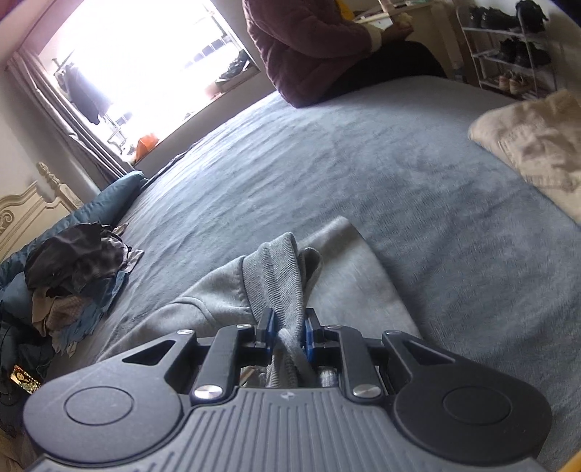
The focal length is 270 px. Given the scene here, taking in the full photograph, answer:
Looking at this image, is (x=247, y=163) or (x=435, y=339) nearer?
(x=435, y=339)

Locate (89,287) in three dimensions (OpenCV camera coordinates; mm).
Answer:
(-604, 115, 656)

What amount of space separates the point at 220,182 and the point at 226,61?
2.379 meters

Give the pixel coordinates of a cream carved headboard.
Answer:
[21,214]

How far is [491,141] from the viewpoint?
24.1 cm

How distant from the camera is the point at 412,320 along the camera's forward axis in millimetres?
184

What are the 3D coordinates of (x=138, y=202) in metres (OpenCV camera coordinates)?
(-0.829, -0.260, 1.315)

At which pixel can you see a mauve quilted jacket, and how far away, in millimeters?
(308, 47), 636 millimeters

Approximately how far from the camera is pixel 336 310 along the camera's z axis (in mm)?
220

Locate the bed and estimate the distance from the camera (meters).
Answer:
(381,174), 0.345 meters

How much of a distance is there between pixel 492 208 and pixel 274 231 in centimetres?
28.3

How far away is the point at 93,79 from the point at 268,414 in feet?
10.068

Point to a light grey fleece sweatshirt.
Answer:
[218,293]

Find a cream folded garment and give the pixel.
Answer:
[534,145]

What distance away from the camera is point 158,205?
919 millimetres

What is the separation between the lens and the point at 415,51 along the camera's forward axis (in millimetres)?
573

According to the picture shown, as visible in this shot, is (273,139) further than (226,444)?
Yes

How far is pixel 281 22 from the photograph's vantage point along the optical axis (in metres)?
0.593

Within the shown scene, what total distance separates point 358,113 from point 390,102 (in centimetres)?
7.9

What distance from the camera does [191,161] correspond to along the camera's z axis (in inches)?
44.37

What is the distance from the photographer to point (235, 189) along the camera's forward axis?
1.951 feet

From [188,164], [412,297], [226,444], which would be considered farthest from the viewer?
[188,164]

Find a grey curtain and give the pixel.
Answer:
(68, 116)
